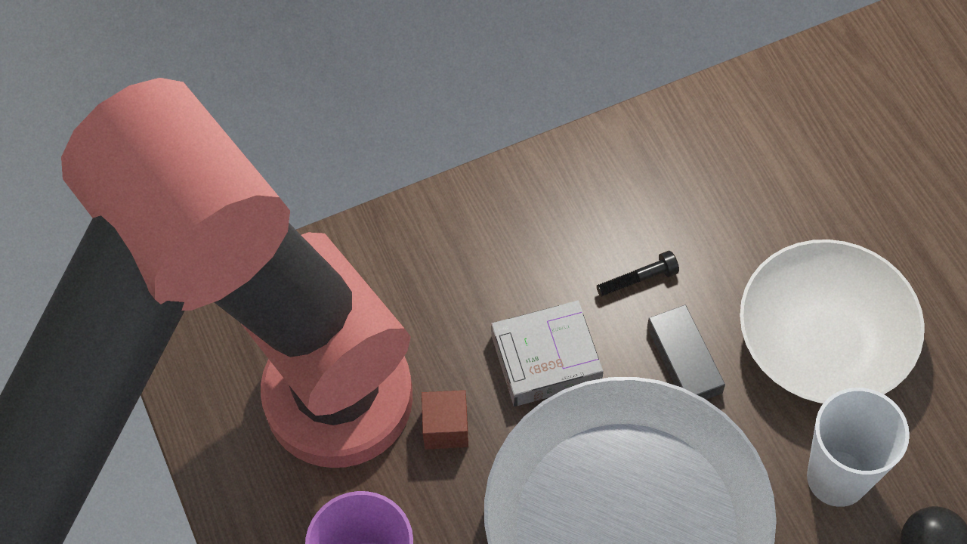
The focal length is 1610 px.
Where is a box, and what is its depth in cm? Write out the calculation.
Position in the image: (545, 352)
Endpoints: (501, 366), (591, 337)
Apparent span = √((591 - 501)² + (366 - 337)²) = 95 px
Physical span ≈ 8.3 cm
Depth = focal length × physical span / apparent span = 1610 × 8.3 / 95 = 140.7 cm
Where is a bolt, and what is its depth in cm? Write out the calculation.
Position in the image: (641, 273)
Endpoints: (597, 290), (677, 260)
Apparent span = √((677 - 597)² + (290 - 260)²) = 85 px
Physical span ≈ 7.7 cm
Depth = focal length × physical span / apparent span = 1610 × 7.7 / 85 = 145.8 cm
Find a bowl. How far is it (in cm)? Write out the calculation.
Position in the image: (831, 319)
Endpoints: (742, 332), (920, 306)
Apparent span = √((920 - 742)² + (332 - 306)²) = 180 px
Physical span ≈ 15.8 cm
Depth = focal length × physical span / apparent span = 1610 × 15.8 / 180 = 141.3 cm
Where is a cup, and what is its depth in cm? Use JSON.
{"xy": [855, 443], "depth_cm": 137.0}
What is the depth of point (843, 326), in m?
1.443
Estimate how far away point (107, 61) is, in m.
2.706
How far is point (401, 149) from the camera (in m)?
2.618
